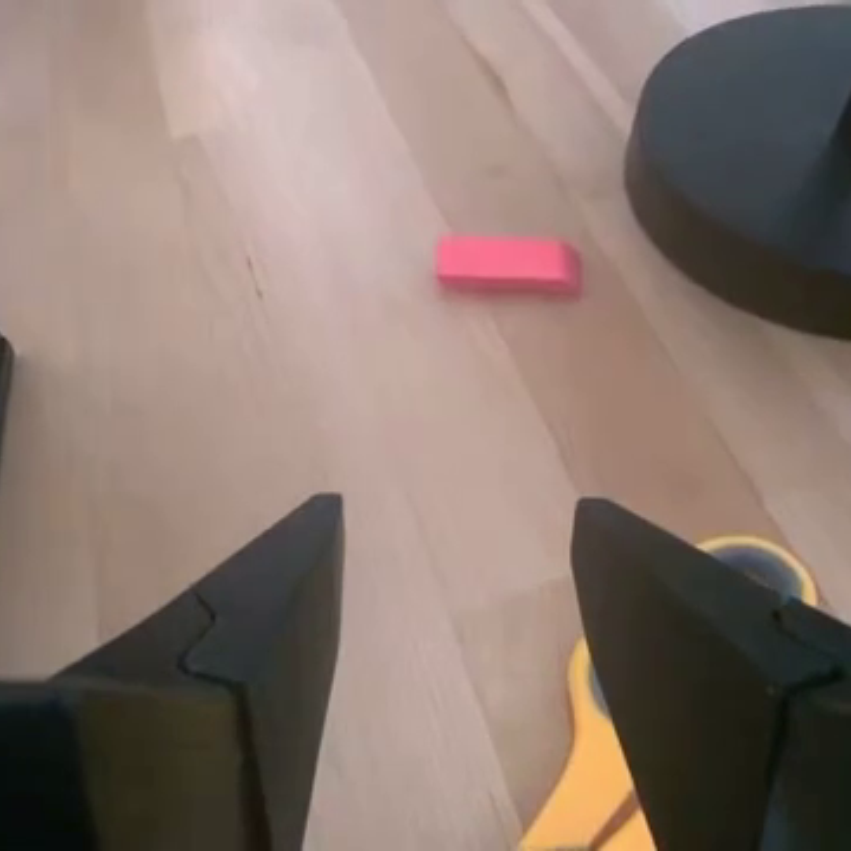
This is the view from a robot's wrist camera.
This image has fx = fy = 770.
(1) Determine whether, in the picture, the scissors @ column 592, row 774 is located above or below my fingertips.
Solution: The scissors @ column 592, row 774 appears below the fingertips in the picture.
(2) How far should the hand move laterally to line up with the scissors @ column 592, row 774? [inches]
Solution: 1.4 inches to the right.
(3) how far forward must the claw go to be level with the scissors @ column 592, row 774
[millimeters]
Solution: About 36 millimeters along the axis.
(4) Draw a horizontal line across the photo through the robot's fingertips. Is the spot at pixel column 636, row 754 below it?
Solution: Yes.
